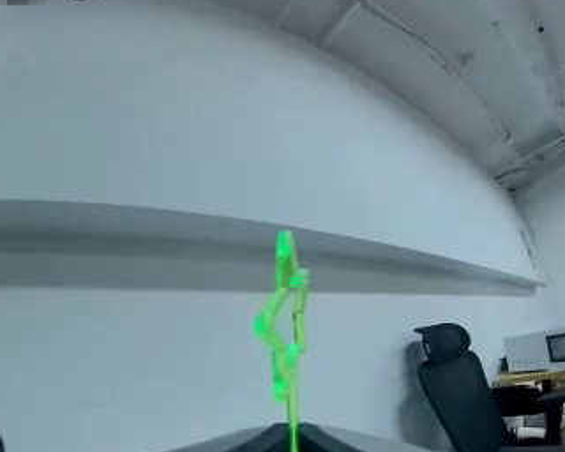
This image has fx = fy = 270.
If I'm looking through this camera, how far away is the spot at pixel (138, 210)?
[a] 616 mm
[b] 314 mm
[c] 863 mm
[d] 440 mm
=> a
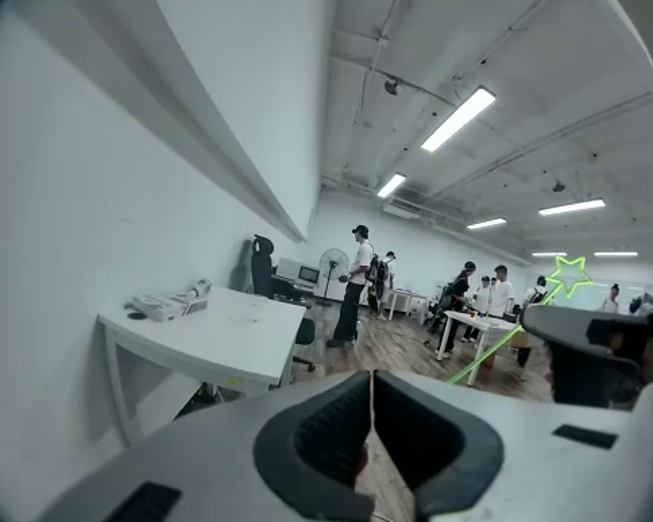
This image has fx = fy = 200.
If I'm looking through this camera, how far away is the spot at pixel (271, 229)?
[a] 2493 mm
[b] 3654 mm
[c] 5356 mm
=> a
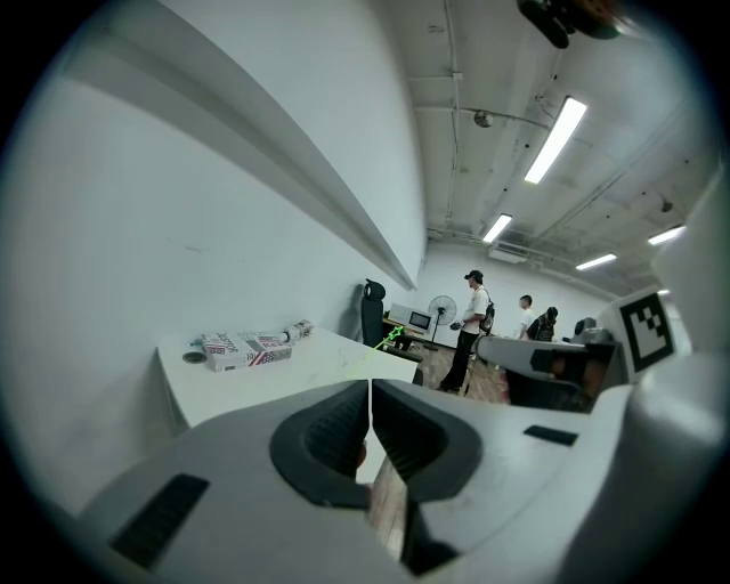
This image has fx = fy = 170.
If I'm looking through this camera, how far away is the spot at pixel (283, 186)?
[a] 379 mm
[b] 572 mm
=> b
